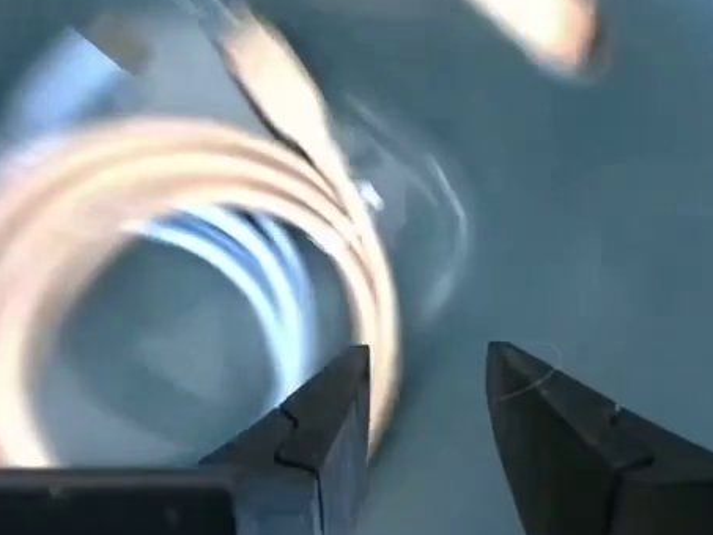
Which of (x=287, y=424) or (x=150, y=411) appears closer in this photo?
(x=287, y=424)

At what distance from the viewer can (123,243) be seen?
0.176 metres

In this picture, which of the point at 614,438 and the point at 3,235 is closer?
the point at 614,438

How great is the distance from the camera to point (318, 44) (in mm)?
187

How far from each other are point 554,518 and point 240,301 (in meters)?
0.136

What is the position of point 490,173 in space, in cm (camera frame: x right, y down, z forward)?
(5.3, -3.7, 20.0)

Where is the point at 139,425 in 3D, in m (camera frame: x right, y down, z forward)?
(-0.077, 0.057, 0.183)

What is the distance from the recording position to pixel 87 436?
177 millimetres

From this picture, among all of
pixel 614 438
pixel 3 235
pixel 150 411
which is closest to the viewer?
pixel 614 438

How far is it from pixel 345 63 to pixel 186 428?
147 mm

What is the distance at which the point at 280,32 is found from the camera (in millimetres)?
183

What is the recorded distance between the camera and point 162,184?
0.172m

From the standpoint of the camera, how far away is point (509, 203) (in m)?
0.199

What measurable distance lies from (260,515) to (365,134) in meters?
0.175

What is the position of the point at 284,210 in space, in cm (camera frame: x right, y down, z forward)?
(-2.5, -2.0, 18.1)

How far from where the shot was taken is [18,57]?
0.163m

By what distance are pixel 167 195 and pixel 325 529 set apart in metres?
0.138

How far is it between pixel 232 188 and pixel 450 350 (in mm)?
101

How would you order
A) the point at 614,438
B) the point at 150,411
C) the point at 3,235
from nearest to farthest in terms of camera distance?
the point at 614,438 < the point at 3,235 < the point at 150,411

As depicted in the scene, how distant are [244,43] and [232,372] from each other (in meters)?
0.117

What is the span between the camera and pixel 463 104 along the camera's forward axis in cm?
19.7

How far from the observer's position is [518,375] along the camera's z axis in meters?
0.085
